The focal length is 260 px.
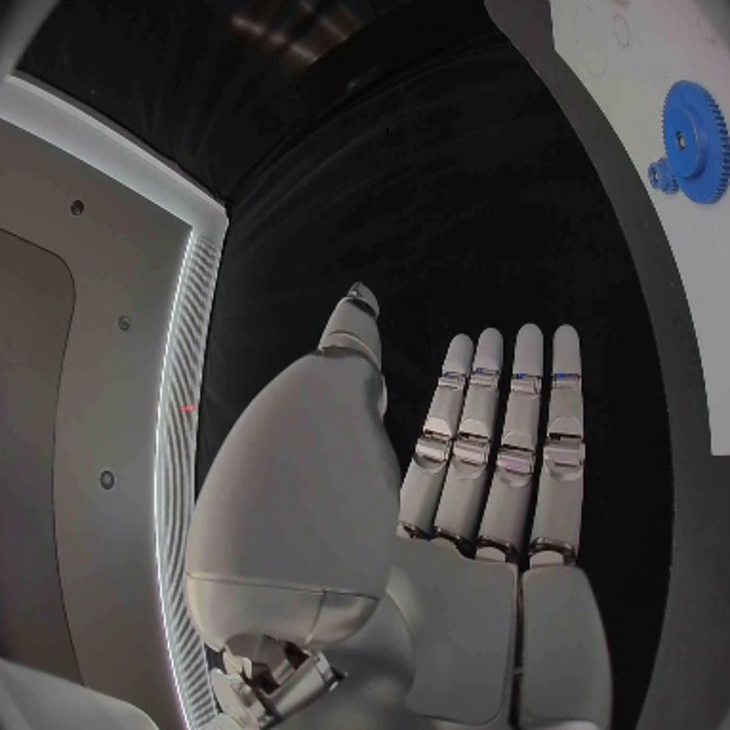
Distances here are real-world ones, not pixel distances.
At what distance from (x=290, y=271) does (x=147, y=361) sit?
32.49 inches

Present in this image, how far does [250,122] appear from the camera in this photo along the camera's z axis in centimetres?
109.2

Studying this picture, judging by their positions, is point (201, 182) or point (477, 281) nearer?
point (477, 281)

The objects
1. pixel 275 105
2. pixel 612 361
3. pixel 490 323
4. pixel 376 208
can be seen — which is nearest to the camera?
pixel 612 361

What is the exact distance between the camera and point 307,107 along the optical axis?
3.539ft

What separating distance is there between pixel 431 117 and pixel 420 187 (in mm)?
251

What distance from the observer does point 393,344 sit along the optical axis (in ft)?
1.921

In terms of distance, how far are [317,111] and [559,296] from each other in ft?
4.308

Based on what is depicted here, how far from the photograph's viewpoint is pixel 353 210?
2.506 ft

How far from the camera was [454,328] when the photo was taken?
20.12 inches

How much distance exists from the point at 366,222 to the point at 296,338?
1.141 ft

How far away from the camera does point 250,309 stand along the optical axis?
1015 mm

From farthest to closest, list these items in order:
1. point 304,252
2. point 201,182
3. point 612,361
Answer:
1. point 201,182
2. point 304,252
3. point 612,361

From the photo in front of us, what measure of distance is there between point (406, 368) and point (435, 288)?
15.4cm

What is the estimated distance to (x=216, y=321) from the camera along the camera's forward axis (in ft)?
4.057

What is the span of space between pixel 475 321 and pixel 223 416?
0.982 meters

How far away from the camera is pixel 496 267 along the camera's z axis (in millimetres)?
479

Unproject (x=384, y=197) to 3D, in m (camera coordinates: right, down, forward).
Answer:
(0.051, -0.388, 0.701)

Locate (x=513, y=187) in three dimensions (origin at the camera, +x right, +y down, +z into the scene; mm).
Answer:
(327, -326, 483)

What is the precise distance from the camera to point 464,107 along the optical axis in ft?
1.990

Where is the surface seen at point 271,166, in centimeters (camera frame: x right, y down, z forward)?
(-52.6, -88.8, 126.9)

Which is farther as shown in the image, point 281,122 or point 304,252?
point 281,122
